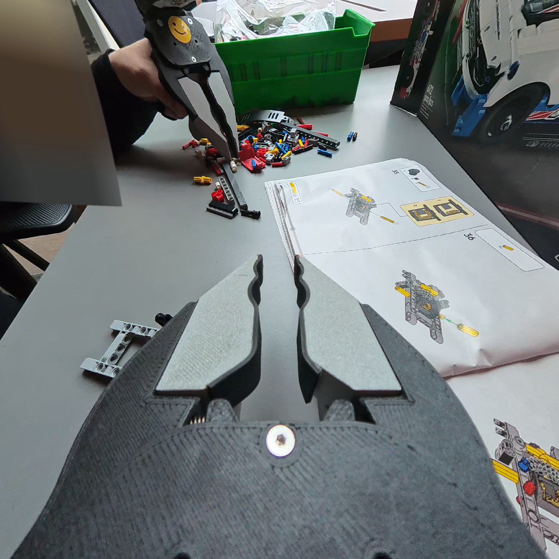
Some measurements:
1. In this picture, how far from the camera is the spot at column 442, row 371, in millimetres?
The camera is 149 mm from the spot at column 442, row 371.
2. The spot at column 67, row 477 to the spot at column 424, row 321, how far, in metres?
approx 0.19 m
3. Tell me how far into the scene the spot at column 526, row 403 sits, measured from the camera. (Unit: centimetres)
I'd say 14 cm.
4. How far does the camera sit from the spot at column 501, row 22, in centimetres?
24 cm, roughly.
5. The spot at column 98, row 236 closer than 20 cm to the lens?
no
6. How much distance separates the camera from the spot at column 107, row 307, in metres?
That's 0.21 m.
